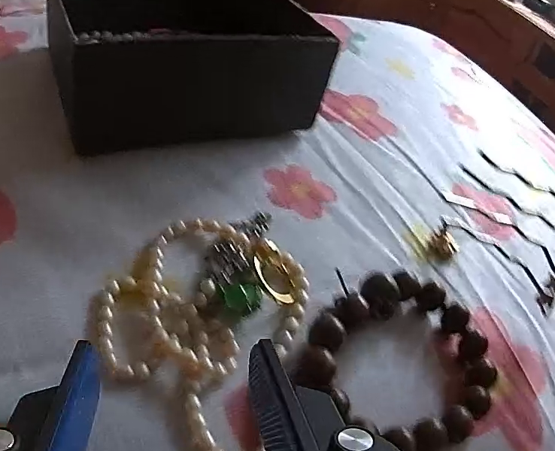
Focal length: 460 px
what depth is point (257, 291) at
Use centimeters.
Roughly 16 centimeters from the viewpoint.
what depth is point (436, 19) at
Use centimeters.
Roughly 138 centimeters from the viewpoint.
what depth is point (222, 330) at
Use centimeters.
Roughly 15 centimeters from the viewpoint.
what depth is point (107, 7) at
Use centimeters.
Roughly 25 centimeters from the viewpoint.
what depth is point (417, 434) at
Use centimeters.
Roughly 14 centimeters from the viewpoint.
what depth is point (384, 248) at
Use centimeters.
Roughly 21 centimeters from the viewpoint.
